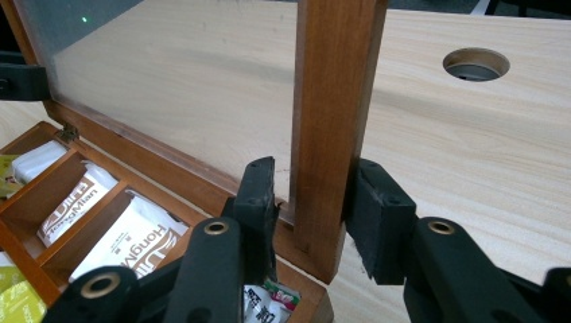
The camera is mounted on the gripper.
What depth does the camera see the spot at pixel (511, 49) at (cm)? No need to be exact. About 26 centimeters from the camera.
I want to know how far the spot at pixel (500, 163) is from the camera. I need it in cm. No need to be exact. Looks like 19 centimeters.
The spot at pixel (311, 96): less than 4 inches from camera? Yes
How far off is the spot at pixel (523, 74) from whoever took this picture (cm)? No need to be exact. It's roughly 23 centimeters from the lens.
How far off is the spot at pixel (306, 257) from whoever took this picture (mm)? The spot at pixel (306, 257) sits about 100 millimeters away.
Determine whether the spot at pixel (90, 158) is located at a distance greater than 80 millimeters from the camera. Yes
